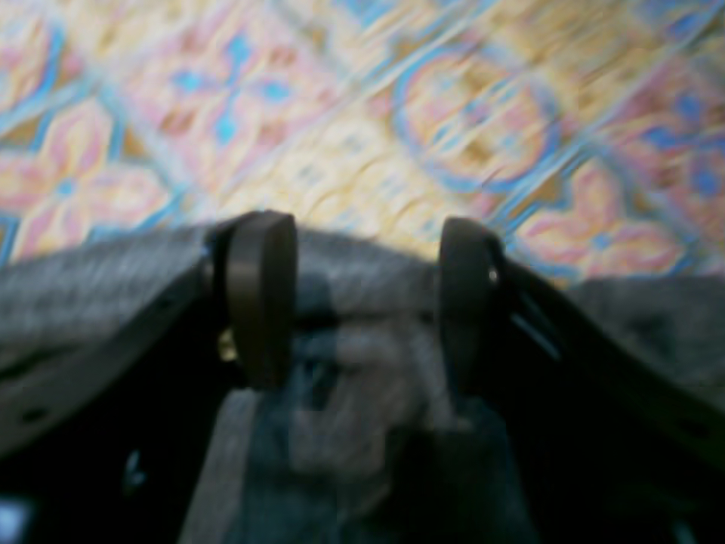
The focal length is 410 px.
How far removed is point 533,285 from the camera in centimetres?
8.5

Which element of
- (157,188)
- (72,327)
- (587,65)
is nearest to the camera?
(72,327)

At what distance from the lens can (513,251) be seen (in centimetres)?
18.9

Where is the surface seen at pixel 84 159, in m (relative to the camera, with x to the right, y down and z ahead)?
(-0.119, -0.048, 0.176)

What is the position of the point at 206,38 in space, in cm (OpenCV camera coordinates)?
(-7.6, -11.4, 20.1)

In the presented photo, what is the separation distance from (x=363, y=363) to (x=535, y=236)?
0.102 metres

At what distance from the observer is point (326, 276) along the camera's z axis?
0.159 m

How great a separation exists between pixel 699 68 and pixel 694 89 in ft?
0.055

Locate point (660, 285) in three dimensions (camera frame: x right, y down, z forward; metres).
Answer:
(0.127, 0.006, 0.176)

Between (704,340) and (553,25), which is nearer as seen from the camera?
(704,340)

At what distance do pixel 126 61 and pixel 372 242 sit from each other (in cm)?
14.4

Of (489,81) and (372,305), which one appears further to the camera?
(489,81)

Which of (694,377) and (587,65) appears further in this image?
(587,65)

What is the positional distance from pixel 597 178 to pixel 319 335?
159 millimetres

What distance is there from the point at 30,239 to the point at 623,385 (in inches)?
7.98

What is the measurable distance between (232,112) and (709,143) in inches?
9.76

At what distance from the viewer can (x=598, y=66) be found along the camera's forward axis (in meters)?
0.226

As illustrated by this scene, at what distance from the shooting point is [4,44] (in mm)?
187

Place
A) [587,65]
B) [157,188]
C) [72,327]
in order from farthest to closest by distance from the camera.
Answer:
[587,65] > [157,188] > [72,327]

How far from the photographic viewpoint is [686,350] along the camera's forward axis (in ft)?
0.533

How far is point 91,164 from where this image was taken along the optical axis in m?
0.176

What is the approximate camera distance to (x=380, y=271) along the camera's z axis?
16.0 centimetres

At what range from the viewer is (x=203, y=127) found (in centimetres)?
18.8
